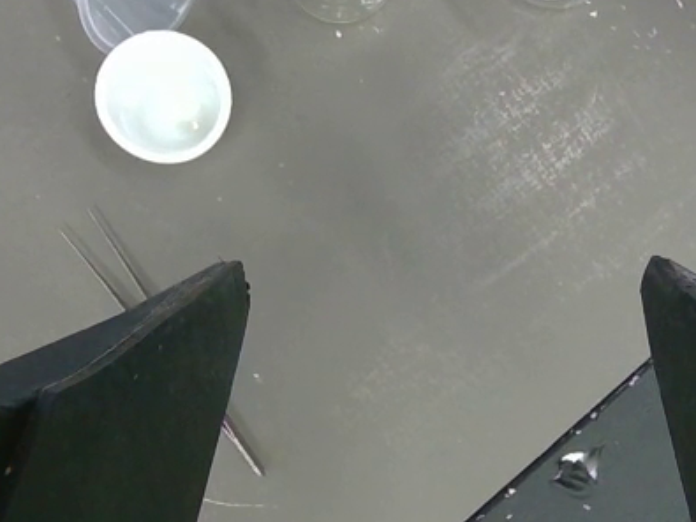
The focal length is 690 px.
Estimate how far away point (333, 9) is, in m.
0.268
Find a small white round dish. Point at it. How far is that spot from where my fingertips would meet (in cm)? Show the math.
Where the fingertips would meet: pixel (441, 278), depth: about 14.9 cm
Small white round dish: pixel (164, 96), depth: about 24.6 cm
Forward = object depth - fingertip depth = 24.6 - 14.9 = 9.7 cm
Right of the fingertips: about -9.8 cm
Down from the fingertips: about -5.3 cm
Total distance = sqrt(forward^2 + right^2 + down^2) = sqrt(9.7^2 + (-9.8)^2 + (-5.3)^2) = 14.8 cm
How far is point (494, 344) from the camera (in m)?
0.290
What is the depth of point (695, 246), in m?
0.307
